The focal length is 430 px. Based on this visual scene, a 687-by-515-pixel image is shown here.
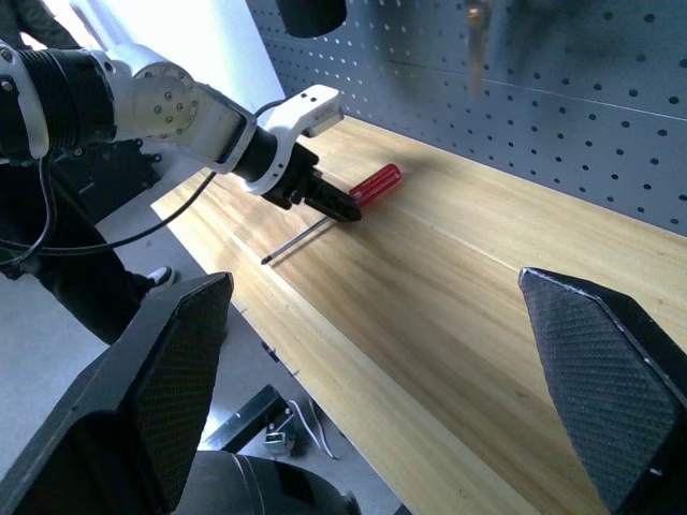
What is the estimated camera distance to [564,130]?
14.10 inches

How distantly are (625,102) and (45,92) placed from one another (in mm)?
383

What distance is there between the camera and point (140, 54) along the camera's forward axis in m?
0.279

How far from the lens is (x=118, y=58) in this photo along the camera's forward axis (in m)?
0.273

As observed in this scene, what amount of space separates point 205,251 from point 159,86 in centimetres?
23.5

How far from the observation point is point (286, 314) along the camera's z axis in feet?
1.270

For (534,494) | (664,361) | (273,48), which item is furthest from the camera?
(273,48)

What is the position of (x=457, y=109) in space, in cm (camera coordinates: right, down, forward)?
(12.5, -15.4, 44.1)

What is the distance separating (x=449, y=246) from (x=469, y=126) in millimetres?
143

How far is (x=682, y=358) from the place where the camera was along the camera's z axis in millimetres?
63

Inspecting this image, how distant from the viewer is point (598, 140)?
33.8cm

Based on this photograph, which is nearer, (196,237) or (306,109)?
(306,109)

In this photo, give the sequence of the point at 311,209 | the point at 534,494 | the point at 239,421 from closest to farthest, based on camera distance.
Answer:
1. the point at 534,494
2. the point at 311,209
3. the point at 239,421

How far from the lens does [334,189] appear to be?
0.434 metres

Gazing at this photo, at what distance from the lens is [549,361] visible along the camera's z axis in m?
0.090

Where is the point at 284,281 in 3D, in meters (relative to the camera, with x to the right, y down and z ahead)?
(-0.052, 0.025, 0.417)

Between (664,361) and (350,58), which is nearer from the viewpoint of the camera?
(664,361)

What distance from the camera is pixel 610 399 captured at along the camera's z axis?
0.229 feet

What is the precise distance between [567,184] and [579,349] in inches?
14.32

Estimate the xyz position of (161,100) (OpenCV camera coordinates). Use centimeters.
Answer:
(-12.2, -10.8, 29.1)

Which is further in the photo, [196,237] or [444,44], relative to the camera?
[196,237]

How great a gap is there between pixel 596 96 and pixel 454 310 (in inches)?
7.67

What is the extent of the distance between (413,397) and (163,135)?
26.5 centimetres
